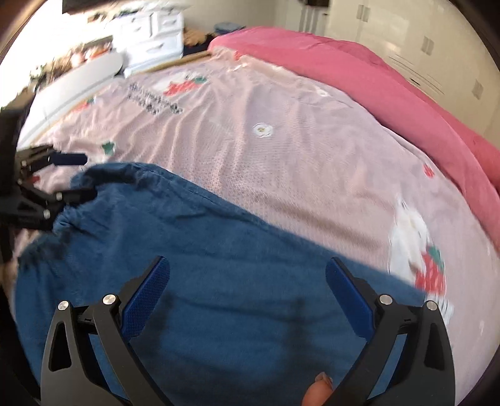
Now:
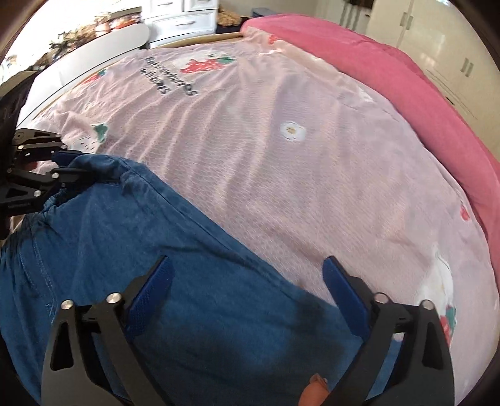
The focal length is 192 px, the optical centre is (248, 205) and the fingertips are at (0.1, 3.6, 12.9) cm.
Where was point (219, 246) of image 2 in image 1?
[221, 209]
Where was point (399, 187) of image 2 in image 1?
[356, 157]
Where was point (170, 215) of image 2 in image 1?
[182, 193]
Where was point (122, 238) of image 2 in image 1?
[145, 218]
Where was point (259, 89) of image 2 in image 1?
[232, 101]
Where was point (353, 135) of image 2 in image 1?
[312, 125]
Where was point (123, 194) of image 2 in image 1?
[137, 189]
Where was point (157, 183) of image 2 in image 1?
[168, 174]
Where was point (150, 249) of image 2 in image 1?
[170, 221]
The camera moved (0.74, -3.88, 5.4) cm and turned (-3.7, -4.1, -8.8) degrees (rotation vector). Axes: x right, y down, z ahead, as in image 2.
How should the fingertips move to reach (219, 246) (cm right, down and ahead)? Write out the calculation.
In image 1: (221, 209)
Lens distortion: small
With the camera's turn undone = (221, 209) rotated by (3.7, 4.1, 8.8) degrees = (235, 194)
Shift in y = 194 - 246 = -52 px
Pixels from centre = 194 - 205 = -11 px
Depth = (focal length * move down - pixels from centre * move ahead) / shift = (192 * (-3.88) - (-11) * 5.4) / (-52) = (-744.96 - (-59.4)) / (-52) = -685.56 / (-52) = 13.2 cm
Right of the camera = (x - centre x) * depth / focal length = (219 - 248) * 13.2 / 192 = -2.0 cm
Down from the camera = (y - centre y) * depth / focal length = (246 - 205) * 13.2 / 192 = 2.8 cm
Offset = (right, down, depth) - fingertips = (-2.0, 2.8, 13.2) - (0.1, 3.6, 12.9) = (-2.1, -0.8, 0.3) cm
Between the fingers? maybe
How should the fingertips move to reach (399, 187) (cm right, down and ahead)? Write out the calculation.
In image 1: (356, 157)
Lens distortion: significant, but it mostly cancels in the depth
With the camera's turn undone = (356, 157) rotated by (3.7, 4.1, 8.8) degrees = (384, 160)
Shift in y = 160 - 187 = -27 px
Pixels from centre = 160 - 205 = -45 px
Depth = (focal length * move down - pixels from centre * move ahead) / shift = (192 * (-3.88) - (-45) * 5.4) / (-27) = (-744.96 - (-243)) / (-27) = -501.96 / (-27) = 18.6 cm
Right of the camera ~ 19.1 cm
Down from the camera ~ -2.4 cm
Offset = (right, down, depth) - fingertips = (19.1, -2.4, 18.6) - (0.1, 3.6, 12.9) = (19.0, -6.0, 5.7) cm
Between the fingers? no
